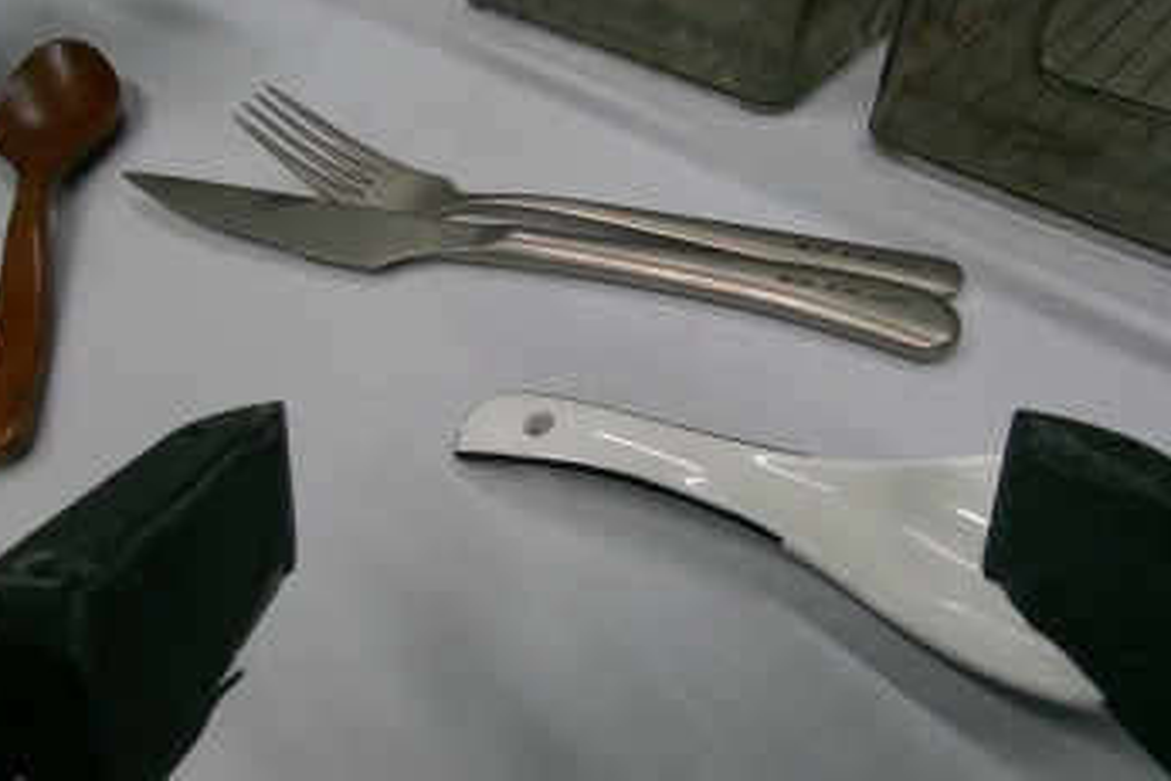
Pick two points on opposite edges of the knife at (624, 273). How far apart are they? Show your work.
Physical size ~ 21.4 cm
Opposite edges: (157, 198), (958, 328)
Size in pixels = sqrt((958 - 157)**2 + (328 - 198)**2) = 811 px
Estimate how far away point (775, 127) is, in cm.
21.4
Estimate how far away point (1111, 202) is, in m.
0.166
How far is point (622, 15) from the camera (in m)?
0.234
